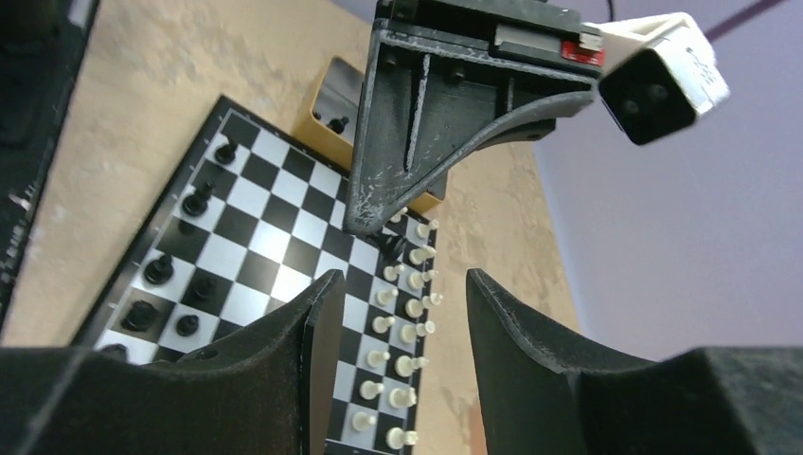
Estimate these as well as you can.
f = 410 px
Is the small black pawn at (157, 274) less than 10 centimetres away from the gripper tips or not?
No.
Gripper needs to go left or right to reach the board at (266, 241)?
Left.
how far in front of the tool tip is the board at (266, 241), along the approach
5.5 inches.
